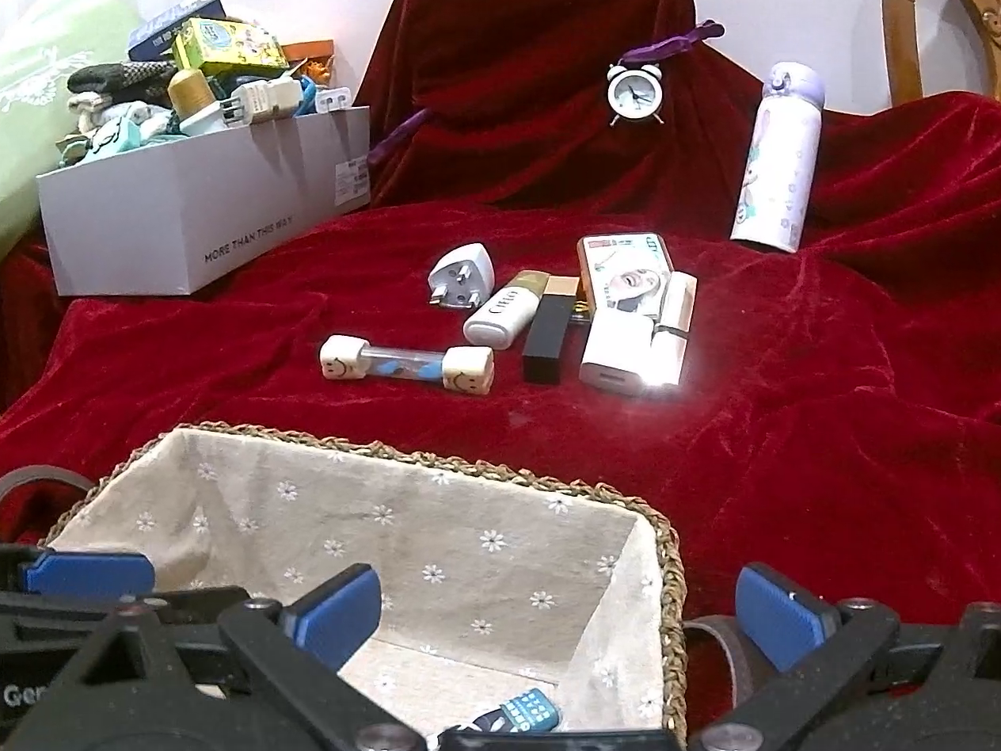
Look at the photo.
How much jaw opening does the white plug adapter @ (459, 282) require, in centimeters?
4.4 cm
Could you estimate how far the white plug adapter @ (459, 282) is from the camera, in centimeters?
36.9 cm
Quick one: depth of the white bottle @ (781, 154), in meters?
0.466 m
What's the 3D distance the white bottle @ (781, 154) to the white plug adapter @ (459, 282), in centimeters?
31.3 cm
